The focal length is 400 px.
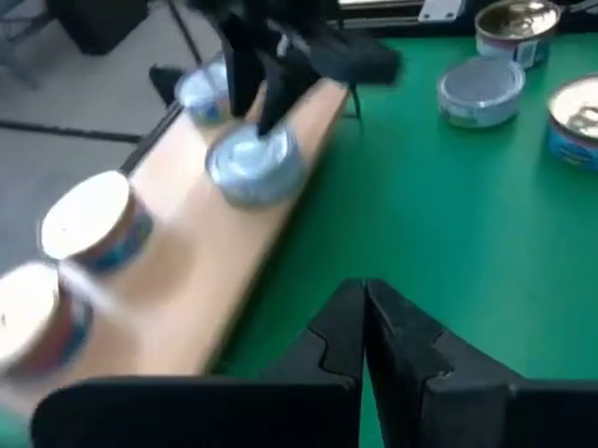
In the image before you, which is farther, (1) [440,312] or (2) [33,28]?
(2) [33,28]

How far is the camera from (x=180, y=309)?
12.50 inches

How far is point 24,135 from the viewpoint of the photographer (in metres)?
2.656

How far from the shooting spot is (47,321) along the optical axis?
0.952 feet

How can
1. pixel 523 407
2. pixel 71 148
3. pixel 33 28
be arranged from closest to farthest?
pixel 523 407 → pixel 71 148 → pixel 33 28

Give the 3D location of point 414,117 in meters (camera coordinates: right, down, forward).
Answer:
(0.127, -0.117, 0.434)

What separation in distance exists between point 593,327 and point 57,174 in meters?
2.518

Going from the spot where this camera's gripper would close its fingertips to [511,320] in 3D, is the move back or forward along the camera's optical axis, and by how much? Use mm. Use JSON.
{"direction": "forward", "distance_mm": 167}

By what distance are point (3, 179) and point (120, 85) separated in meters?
0.884

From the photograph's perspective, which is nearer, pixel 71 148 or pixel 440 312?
pixel 440 312

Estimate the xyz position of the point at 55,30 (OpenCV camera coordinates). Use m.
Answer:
(-1.932, -1.544, 3.350)

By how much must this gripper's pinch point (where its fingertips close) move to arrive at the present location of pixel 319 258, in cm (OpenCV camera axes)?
(0.0, 1.0, 25.0)

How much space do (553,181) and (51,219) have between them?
433 mm

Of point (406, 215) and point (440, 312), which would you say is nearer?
point (440, 312)

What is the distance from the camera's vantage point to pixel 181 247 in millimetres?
358

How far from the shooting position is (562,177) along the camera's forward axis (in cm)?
33.2

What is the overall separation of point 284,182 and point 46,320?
0.662 feet

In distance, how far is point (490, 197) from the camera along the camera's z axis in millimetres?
343

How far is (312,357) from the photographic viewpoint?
0.208 feet

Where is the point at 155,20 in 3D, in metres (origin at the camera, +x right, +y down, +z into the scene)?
(-1.089, -1.552, 3.154)

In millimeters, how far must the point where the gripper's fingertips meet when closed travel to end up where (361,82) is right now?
148

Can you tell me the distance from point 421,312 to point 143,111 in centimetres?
258.5

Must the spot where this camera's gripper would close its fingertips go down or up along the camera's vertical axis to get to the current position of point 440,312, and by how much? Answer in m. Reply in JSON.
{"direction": "down", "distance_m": 0.047}

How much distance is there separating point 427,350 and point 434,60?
1.638ft

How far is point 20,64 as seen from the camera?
10.167 ft

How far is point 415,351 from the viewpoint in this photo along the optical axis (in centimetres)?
6.4

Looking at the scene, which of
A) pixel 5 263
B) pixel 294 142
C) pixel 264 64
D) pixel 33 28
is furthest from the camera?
pixel 33 28
